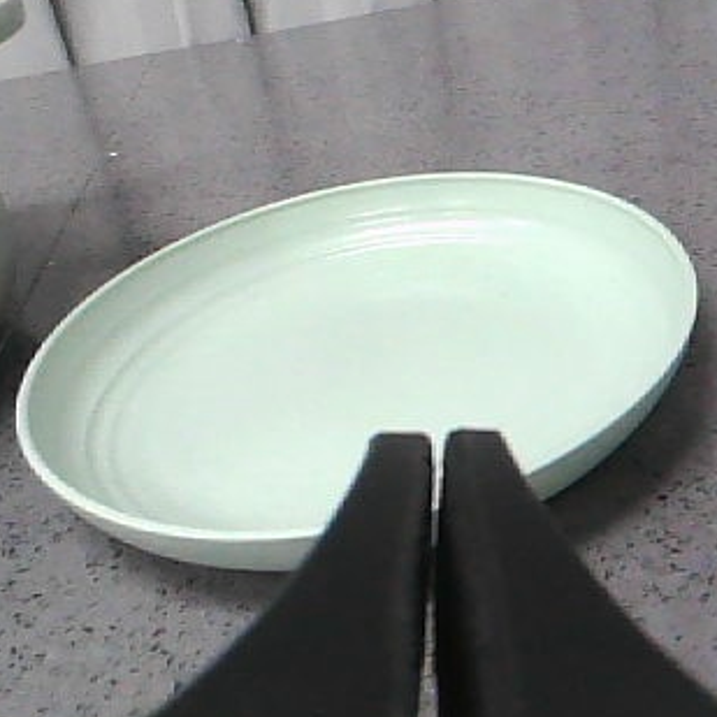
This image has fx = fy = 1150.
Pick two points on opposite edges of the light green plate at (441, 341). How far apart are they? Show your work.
Physical size ≈ 18.8 cm
Edges: (27, 457), (693, 271)
Size in the image = √((693 - 27)² + (457 - 271)²) = 691 px
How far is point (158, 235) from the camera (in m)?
0.504
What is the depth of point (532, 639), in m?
0.079
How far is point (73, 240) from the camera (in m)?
0.515
